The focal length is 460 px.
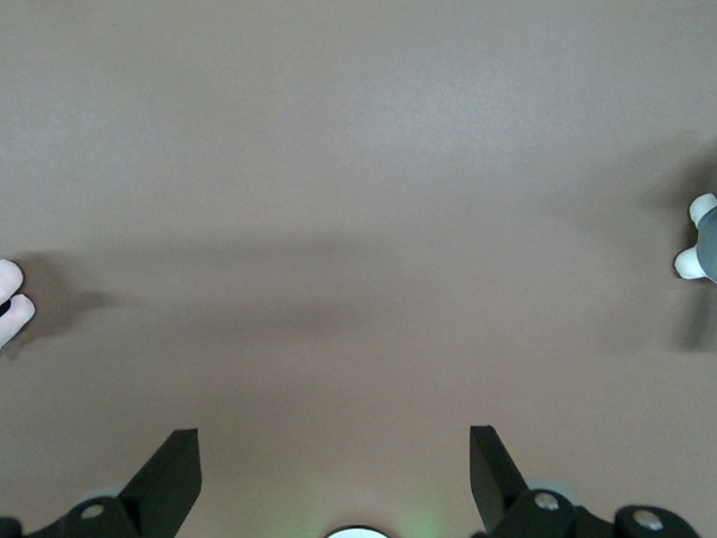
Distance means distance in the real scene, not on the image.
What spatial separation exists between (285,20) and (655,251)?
565 millimetres

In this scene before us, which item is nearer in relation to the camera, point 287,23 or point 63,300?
point 287,23

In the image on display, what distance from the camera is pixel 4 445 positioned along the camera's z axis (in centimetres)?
70.5

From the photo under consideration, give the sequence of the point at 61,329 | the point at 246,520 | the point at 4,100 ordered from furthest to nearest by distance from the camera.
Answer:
the point at 246,520 > the point at 61,329 > the point at 4,100

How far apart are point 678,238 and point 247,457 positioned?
0.681 metres

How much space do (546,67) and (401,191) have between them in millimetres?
235

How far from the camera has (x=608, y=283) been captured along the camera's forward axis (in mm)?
617

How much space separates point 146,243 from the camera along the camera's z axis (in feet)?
2.070

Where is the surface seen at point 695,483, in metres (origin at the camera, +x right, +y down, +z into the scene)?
(0.501, 0.320, 0.673)

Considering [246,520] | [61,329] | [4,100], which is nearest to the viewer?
[4,100]

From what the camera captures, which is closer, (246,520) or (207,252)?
(207,252)

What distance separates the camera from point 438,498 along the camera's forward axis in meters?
0.696

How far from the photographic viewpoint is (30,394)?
27.00 inches

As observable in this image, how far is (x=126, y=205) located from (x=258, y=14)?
30.1 cm

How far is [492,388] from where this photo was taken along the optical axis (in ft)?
2.149

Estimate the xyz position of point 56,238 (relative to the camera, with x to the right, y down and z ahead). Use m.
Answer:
(-0.416, -0.042, 0.635)

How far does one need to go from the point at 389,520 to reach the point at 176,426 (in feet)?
1.165

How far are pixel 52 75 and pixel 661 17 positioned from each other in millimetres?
763

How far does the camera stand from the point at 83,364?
67.2 centimetres

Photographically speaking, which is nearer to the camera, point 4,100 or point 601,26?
point 601,26

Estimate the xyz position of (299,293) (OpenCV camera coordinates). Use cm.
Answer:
(-8.2, 3.4, 63.7)

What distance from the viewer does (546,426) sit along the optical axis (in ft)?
2.178

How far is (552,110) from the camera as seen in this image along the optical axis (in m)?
0.574
